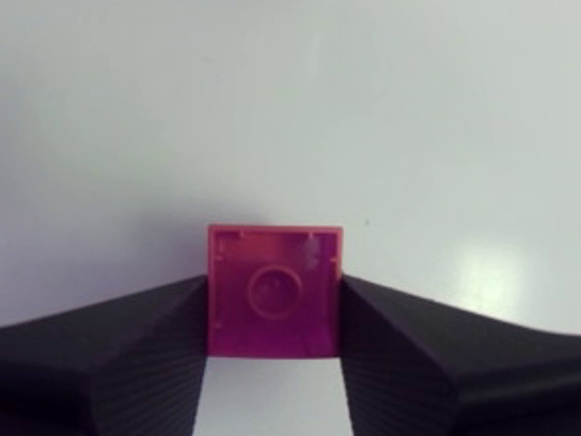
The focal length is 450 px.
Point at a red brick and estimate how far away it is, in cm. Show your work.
Position in the image: (273, 273)
Edges: (274, 226), (274, 358)
Size in the image = 358 − 226 = 132 px
Actual size ≈ 3.1 cm
Depth = focal length × actual size / size in the image = 450 × 3.1 / 132 = 10.6 cm
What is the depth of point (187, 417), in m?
0.08
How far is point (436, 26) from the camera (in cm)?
16.4
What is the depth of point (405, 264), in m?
0.14
